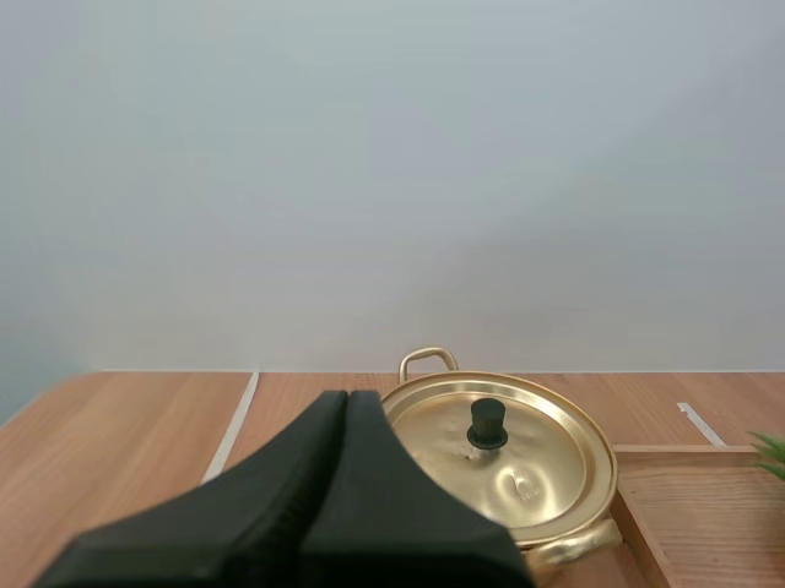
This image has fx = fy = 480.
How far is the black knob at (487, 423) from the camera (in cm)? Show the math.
Actual size ~ 3.3 cm
Endpoints: (487, 398), (487, 448)
Size in pixels = 448 - 398 = 50 px
Depth = focal length * actual size / size in pixels = 480 * 3.3 / 50 = 31.7 cm
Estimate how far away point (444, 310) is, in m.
0.508
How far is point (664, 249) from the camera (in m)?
0.482
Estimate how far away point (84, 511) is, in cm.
35.5
